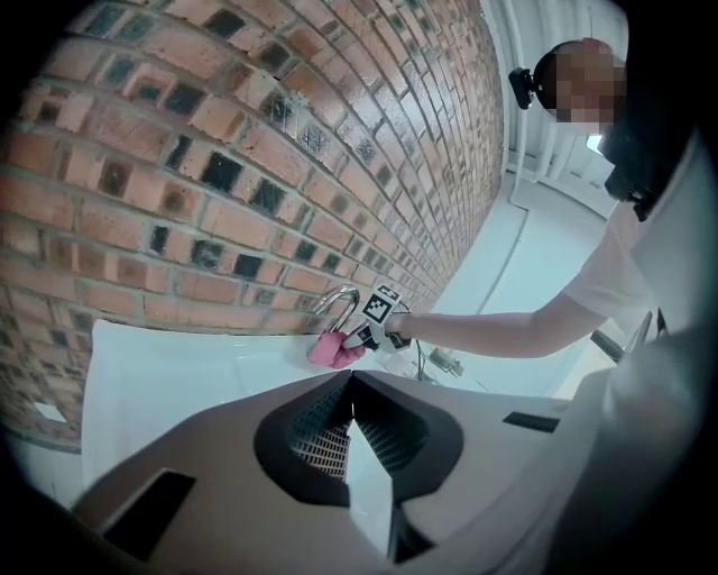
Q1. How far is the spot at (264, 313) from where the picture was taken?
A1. Approx. 34.8 centimeters

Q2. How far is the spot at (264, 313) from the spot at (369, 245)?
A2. Approx. 32.0 centimeters

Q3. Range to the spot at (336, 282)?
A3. Approx. 45.0 centimeters

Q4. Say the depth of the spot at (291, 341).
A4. Approx. 43.6 centimeters

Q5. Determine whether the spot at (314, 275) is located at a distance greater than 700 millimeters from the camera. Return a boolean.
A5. False

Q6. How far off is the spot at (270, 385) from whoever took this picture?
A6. Approx. 31.9 centimeters

